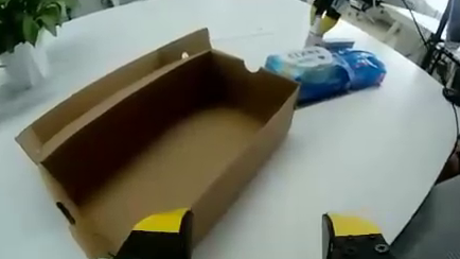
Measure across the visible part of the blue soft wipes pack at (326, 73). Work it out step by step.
Real size ≈ 10.1 cm
Edges: (320, 47), (332, 97)
Apparent size = √((332 − 320)² + (97 − 47)²) = 51 px
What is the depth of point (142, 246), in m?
0.073
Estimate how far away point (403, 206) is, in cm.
25.4
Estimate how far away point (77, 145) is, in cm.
19.6
